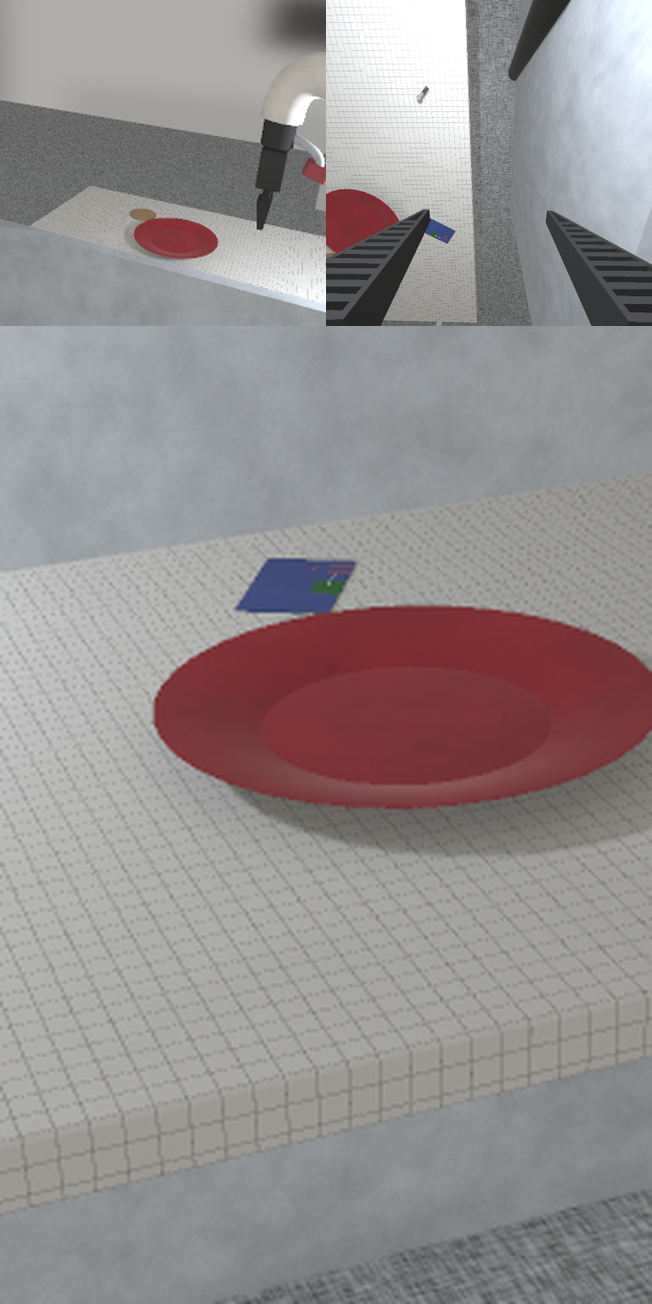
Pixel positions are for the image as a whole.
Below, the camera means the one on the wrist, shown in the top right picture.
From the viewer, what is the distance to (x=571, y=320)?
28.4 centimetres

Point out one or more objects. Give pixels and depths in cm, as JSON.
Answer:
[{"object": "card", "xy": [440, 231], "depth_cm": 45.5}, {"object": "plate", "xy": [350, 217], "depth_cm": 44.5}, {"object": "bolt", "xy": [422, 93], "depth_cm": 33.9}]

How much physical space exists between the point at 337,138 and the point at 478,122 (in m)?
0.794

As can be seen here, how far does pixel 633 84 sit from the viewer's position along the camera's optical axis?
160mm

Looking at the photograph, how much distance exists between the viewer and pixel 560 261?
1.086ft

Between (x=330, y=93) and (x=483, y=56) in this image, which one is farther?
(x=483, y=56)

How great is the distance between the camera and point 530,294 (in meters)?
0.584

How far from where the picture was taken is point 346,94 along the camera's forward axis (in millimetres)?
353

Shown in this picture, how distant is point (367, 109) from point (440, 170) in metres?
0.210

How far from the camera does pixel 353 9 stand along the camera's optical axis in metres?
0.307

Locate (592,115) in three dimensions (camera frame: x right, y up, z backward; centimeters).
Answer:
(14.9, 6.9, -22.6)

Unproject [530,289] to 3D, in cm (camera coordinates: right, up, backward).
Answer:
(15.5, -46.2, -58.5)

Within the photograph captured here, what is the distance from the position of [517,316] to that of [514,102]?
209.3 cm

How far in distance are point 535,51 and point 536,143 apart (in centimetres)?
31.3

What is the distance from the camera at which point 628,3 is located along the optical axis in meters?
0.166

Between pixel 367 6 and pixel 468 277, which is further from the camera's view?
pixel 468 277

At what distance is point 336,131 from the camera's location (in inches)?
14.89
